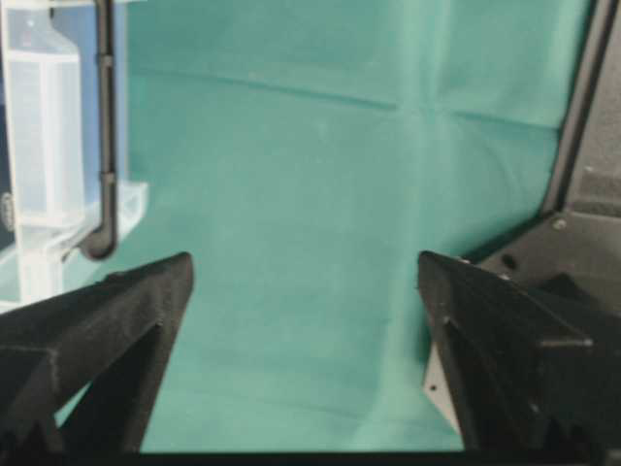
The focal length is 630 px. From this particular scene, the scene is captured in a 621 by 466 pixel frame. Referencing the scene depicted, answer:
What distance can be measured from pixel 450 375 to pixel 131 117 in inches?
13.22

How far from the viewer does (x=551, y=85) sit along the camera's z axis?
0.395 m

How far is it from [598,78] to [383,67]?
13.1 centimetres

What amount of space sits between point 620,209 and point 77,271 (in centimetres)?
32.3

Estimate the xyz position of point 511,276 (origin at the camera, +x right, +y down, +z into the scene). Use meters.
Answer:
(0.135, 0.023, 0.416)

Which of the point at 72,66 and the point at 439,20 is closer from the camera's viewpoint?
the point at 72,66

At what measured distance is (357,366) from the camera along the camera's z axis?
47.3cm

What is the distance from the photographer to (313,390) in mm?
482

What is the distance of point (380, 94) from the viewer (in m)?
0.404

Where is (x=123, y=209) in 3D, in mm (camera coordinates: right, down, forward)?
(-115, -20, 396)

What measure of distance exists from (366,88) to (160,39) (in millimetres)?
134

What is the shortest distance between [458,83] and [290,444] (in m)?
0.301

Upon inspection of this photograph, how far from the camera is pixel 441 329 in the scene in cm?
14.7

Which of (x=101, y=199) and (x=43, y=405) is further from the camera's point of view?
(x=101, y=199)

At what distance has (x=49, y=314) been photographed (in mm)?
111

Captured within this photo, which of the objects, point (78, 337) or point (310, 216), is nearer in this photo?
point (78, 337)

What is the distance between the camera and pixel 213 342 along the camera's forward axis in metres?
0.473

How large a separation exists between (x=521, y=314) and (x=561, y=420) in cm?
2.3

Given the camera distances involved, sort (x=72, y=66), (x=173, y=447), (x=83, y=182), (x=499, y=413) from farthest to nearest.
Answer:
1. (x=173, y=447)
2. (x=83, y=182)
3. (x=72, y=66)
4. (x=499, y=413)

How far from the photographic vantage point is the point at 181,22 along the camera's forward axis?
0.396 metres

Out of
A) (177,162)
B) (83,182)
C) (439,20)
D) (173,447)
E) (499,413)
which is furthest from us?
(173,447)

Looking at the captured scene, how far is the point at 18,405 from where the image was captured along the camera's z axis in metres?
0.085

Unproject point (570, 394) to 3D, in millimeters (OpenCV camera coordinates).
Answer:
(36, 21, 86)
